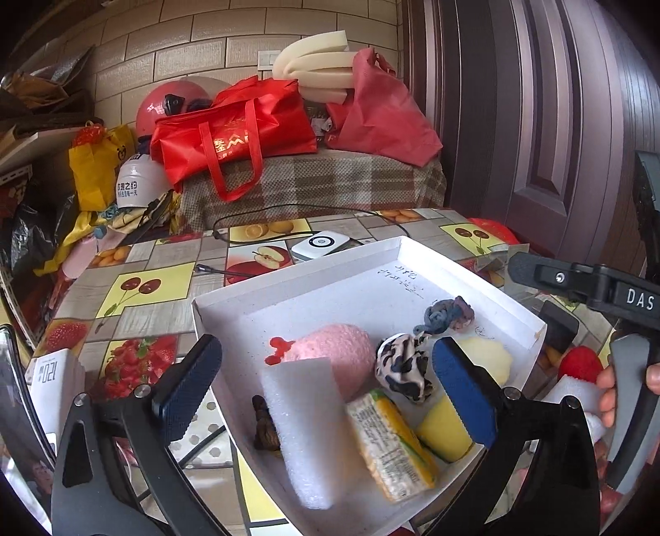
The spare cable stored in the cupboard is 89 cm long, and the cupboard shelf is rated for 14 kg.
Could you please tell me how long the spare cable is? The spare cable is 89 cm long.
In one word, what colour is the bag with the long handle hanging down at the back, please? Red
How far is point column 431, row 135 from me, looking through this camera (cm)? Reply in plain English. The estimated depth of point column 431, row 135 from the camera is 55.4 centimetres.
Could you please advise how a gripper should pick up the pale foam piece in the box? Squeeze gently from both sides.
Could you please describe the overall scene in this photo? A black gripper with dark blue pads reaches over a shallow open box holding several soft-looking items, set on a table with a fruit-patterned covering. Behind the table are bags, helmets and a checked cloth in front of a brick-patterned wall. A hand holding a dark handheld device is visible at the right.
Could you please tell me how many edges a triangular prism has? Nine edges.
